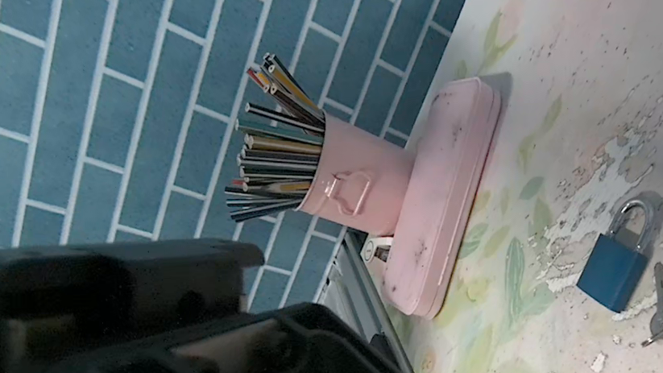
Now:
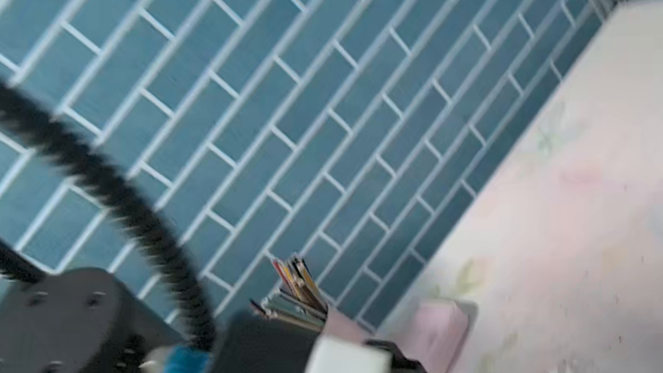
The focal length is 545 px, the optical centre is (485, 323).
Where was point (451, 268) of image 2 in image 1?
[476, 32]
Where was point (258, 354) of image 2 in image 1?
moved
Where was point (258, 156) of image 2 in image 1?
out of view
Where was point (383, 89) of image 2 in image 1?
out of view
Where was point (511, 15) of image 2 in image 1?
out of view
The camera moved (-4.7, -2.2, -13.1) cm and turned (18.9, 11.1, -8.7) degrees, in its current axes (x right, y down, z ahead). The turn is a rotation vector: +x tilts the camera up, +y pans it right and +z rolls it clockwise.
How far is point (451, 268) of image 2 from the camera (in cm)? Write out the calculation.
Same point in image 1: (476, 32)
Lens distortion: small, but non-square pixels can throw off triangulation
Depth ≈ 72.6 cm
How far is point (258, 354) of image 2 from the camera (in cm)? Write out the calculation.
Same point in image 1: it moved, so can't triangulate
Depth ≈ 14.7 cm
